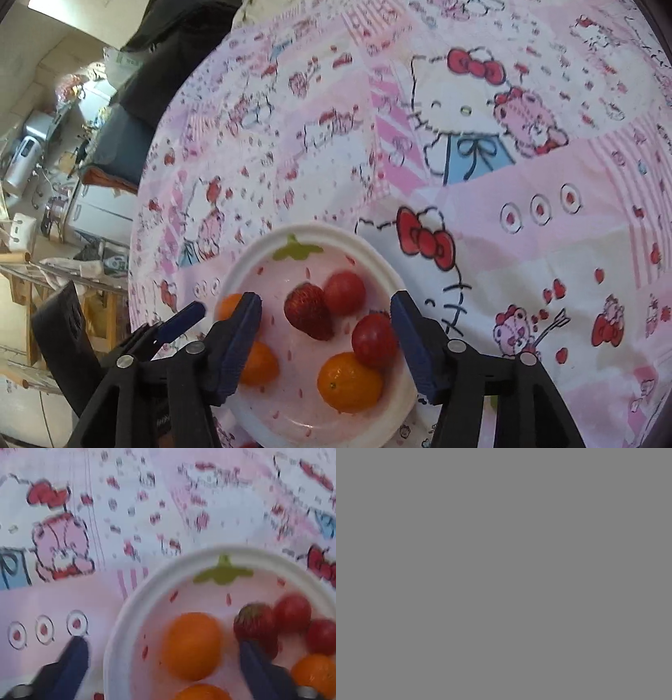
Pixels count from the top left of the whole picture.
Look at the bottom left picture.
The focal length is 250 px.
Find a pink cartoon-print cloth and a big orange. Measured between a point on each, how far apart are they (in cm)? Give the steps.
Pink cartoon-print cloth: pixel (81, 478), depth ~ 21.6 cm
Big orange: pixel (193, 645), depth ~ 14.6 cm
Difference across the image ~ 16.5 cm
Depth difference = 21.6 - 14.6 = 7.0 cm
Straight-line distance = sqrt(difference across the image**2 + depth difference**2) = sqrt(16.5**2 + 7.0**2) = 17.9 cm
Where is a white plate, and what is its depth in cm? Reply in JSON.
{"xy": [117, 681], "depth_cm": 13.4}
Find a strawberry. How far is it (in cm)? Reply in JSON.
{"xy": [255, 622], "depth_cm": 16.0}
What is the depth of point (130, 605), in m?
0.154
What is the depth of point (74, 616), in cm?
15.5
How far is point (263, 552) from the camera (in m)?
0.191
